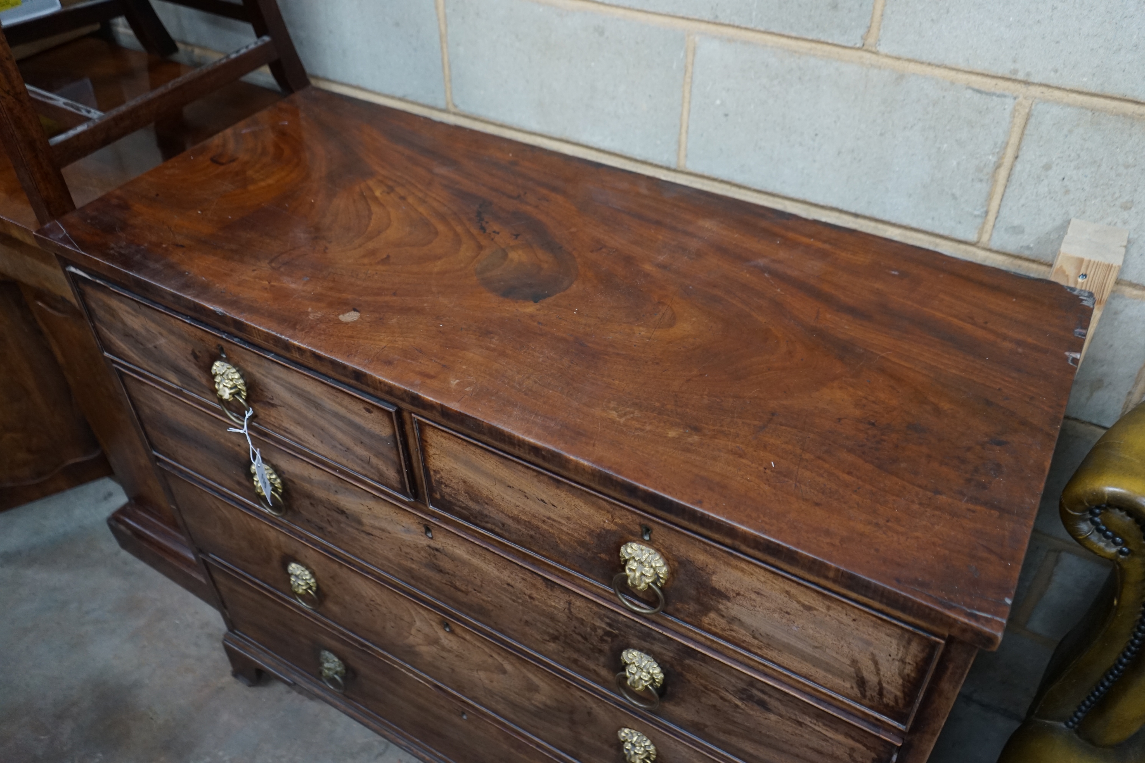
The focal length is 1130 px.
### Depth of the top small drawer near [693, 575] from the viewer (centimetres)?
95.4 centimetres

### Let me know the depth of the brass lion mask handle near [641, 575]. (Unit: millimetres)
973 millimetres

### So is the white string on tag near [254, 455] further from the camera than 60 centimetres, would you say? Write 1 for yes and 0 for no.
1

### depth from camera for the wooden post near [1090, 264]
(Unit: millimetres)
1062 millimetres

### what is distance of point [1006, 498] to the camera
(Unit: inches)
34.6 inches

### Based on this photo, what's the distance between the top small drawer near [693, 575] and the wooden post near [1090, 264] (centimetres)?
48.7 centimetres

